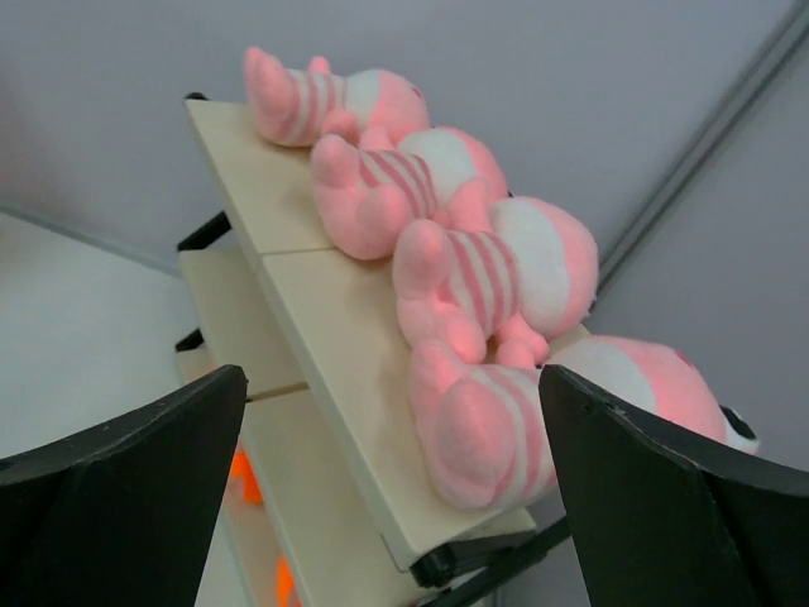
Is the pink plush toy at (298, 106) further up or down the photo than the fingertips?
up
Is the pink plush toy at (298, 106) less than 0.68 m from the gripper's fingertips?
yes
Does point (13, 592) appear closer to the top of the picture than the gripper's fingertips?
no
